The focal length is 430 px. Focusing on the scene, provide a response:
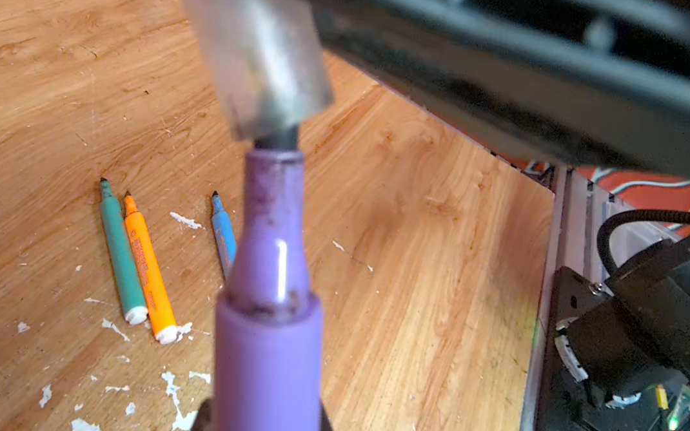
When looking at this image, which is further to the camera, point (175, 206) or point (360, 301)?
point (360, 301)

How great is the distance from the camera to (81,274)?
0.283 metres

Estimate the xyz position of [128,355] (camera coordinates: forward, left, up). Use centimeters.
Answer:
(26.9, 14.2, -8.6)

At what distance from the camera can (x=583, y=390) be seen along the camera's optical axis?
42.0 cm

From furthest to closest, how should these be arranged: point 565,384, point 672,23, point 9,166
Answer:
point 565,384
point 9,166
point 672,23

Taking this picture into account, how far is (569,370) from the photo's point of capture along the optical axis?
42.6 centimetres

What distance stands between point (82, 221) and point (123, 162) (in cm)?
7.1

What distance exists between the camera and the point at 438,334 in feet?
1.297

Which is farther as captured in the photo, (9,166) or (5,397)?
(9,166)

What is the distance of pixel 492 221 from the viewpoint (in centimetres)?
52.6

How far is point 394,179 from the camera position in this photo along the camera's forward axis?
1.644 feet

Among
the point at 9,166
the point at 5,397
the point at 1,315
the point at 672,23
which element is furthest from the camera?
the point at 9,166

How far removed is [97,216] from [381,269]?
0.815 feet

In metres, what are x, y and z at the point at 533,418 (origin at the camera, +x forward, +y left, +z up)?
(0.391, -0.138, -0.144)

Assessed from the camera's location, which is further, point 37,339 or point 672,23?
point 37,339

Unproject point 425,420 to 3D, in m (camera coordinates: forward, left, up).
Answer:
(0.344, -0.053, -0.135)

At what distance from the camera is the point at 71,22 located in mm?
431

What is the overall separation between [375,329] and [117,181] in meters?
0.243

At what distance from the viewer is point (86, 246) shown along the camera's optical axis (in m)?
0.296

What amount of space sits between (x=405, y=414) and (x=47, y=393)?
24.0 centimetres

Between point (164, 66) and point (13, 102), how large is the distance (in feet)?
0.540

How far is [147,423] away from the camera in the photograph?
253mm

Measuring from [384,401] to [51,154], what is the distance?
1.056 ft
